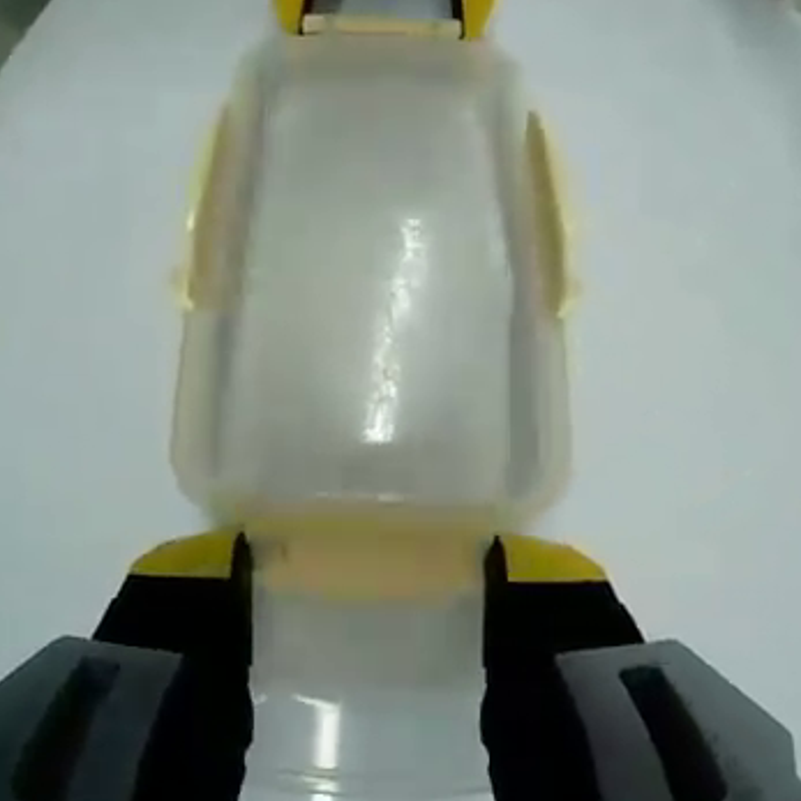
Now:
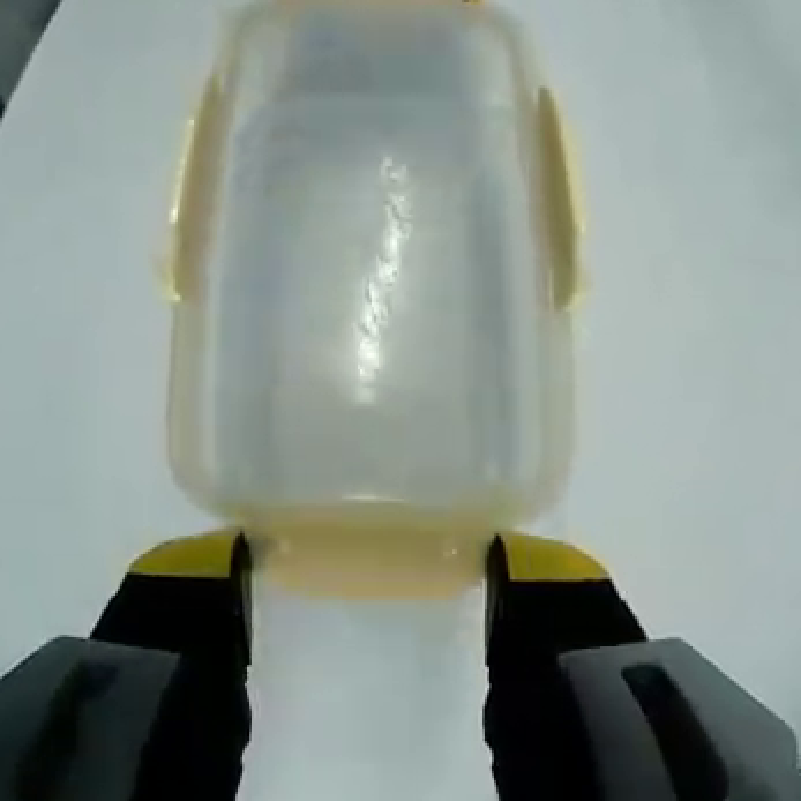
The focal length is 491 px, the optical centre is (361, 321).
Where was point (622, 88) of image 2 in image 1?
[764, 453]
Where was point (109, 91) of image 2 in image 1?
out of view
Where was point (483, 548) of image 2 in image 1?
on the gripper
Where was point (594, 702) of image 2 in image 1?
on the gripper
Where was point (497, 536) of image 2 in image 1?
on the gripper
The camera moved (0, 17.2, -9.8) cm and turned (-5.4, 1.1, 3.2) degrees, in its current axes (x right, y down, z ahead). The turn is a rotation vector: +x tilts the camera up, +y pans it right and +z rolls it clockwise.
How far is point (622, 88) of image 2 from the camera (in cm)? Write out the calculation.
Match in image 1: (764, 453)
Lens distortion: too large to triangulate
Estimated depth ~ 24.4 cm
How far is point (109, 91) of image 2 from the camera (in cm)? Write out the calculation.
Match in image 1: out of view, so can't triangulate
Estimated depth ~ 24.2 cm
